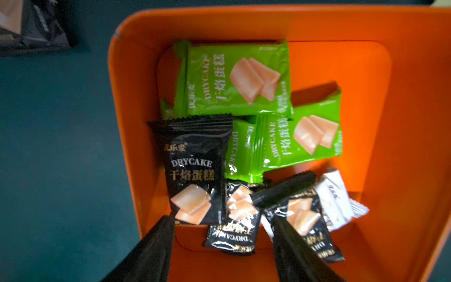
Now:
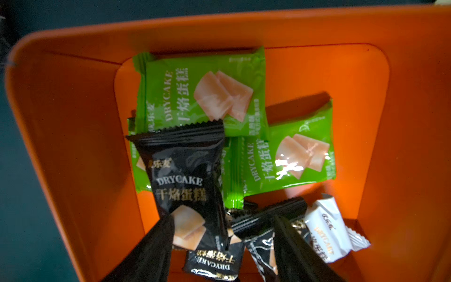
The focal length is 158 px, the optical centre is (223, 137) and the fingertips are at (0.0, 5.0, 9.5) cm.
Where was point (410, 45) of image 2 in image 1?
[411, 43]
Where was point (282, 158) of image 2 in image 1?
[299, 136]
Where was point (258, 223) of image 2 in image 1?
[273, 195]
